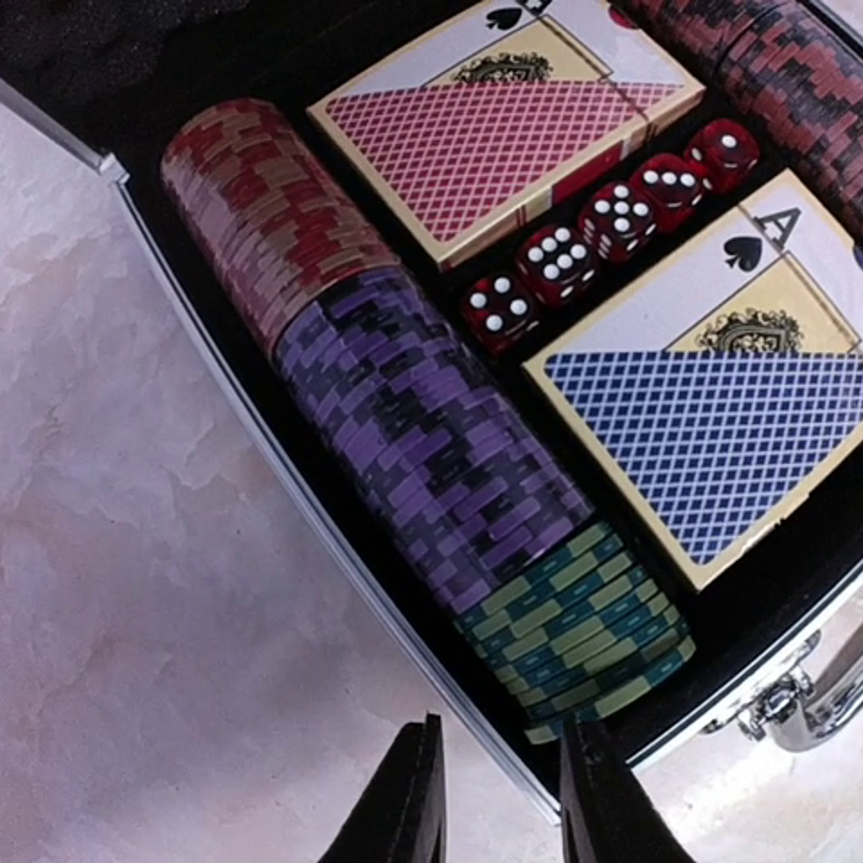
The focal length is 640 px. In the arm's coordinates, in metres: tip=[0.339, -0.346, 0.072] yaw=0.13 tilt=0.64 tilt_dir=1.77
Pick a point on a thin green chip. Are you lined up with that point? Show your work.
Thin green chip: at (660, 673)
Spot straight below the gripper: (508, 702)
Offset right in the image ≈ 0.030 m
Offset up in the image ≈ 0.007 m
Image right, in the arm's axes = (cos(yaw), sin(yaw)) = (cos(0.13), sin(0.13)) = (0.992, 0.130)
Image up, in the arm's axes = (-sin(yaw), cos(yaw)) = (-0.130, 0.992)
Move = offset right * image right + offset up * image up = 0.030 * (0.992, 0.130) + 0.007 * (-0.130, 0.992) = (0.029, 0.011) m
New position = tip + move = (0.339, -0.346) + (0.029, 0.011) = (0.368, -0.335) m
Length of the move = sqrt(0.029^2 + 0.011^2) = 0.031 m
Lined up (within 0.02 m)? 0.031 >= 0.02, so no
